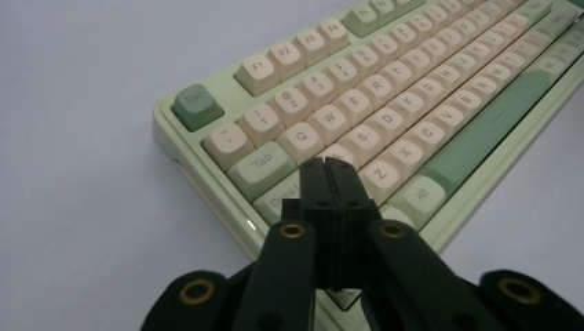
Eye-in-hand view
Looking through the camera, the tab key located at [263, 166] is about 0.13 m away.
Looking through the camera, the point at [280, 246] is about 0.06 m away.
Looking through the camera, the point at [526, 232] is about 0.16 m away.
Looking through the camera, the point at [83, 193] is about 0.15 m away.
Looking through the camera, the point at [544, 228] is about 0.16 m away.
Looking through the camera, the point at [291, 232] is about 0.07 m away.
